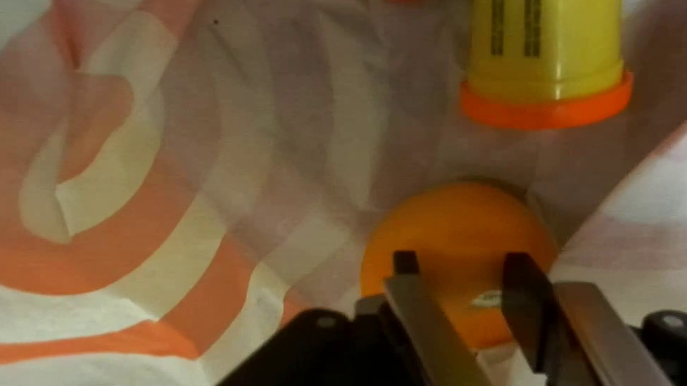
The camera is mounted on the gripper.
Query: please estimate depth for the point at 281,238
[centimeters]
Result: The depth is 23.9 cm.
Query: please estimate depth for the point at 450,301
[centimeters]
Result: The depth is 16.7 cm.
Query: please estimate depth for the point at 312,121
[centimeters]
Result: The depth is 20.3 cm.
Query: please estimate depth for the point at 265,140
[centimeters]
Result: The depth is 21.0 cm.
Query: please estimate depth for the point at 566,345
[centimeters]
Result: The depth is 11.6 cm.
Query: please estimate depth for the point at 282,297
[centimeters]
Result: The depth is 25.3 cm.
